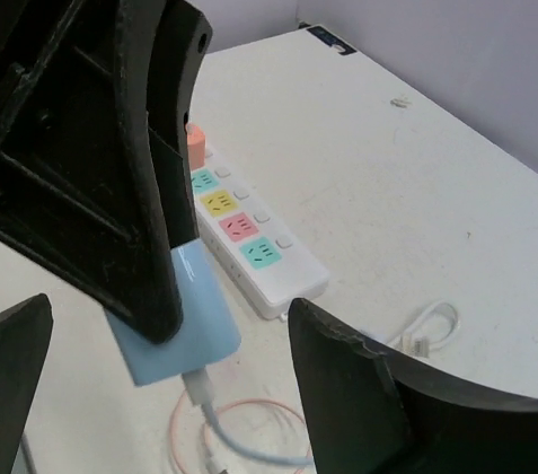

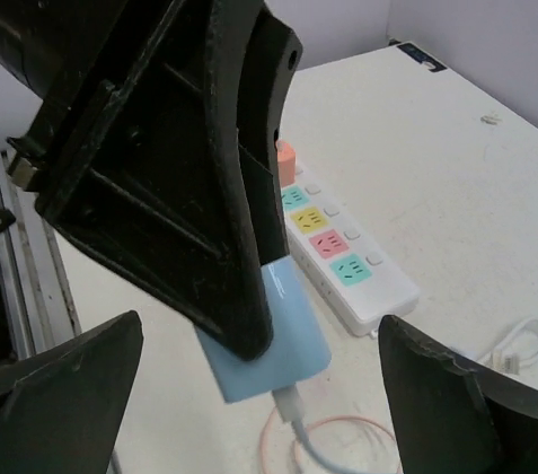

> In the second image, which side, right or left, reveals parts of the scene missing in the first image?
left
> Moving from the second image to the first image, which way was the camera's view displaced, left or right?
right
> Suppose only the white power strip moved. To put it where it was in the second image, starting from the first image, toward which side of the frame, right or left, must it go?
right
